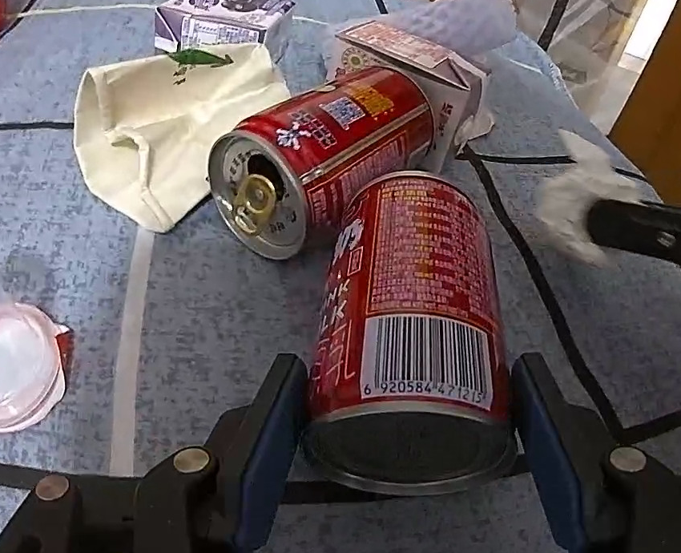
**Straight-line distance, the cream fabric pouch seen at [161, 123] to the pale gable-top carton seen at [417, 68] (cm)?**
around 11 cm

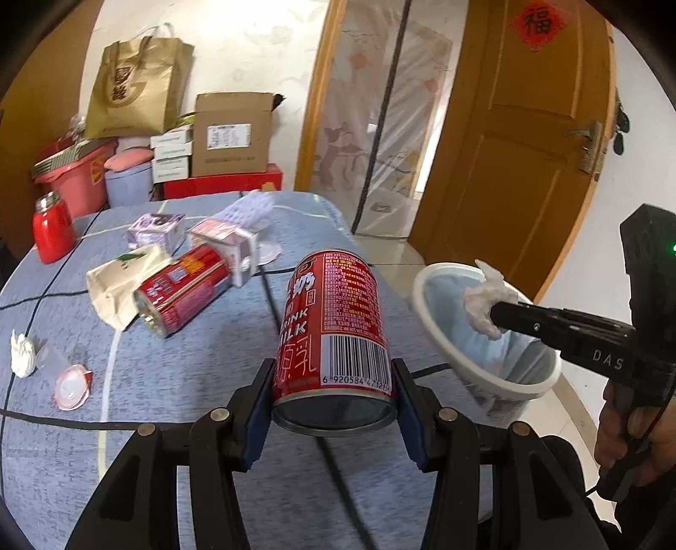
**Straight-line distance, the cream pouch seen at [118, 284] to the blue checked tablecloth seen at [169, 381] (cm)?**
around 12 cm

